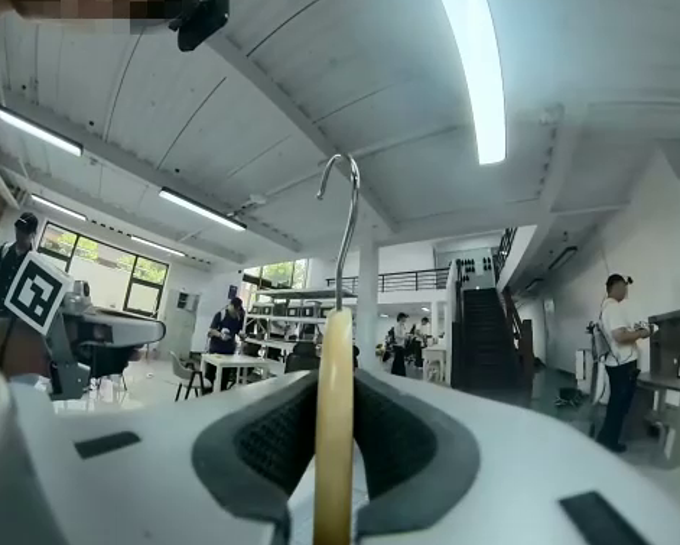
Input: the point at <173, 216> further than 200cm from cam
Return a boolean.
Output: True
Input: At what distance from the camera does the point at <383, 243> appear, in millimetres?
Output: Around 3164mm.
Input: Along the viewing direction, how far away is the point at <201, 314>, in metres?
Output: Around 5.290m.
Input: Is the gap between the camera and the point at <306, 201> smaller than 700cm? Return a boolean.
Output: True
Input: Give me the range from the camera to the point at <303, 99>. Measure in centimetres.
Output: Around 132.2cm.
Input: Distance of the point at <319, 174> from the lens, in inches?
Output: Around 84.5in.
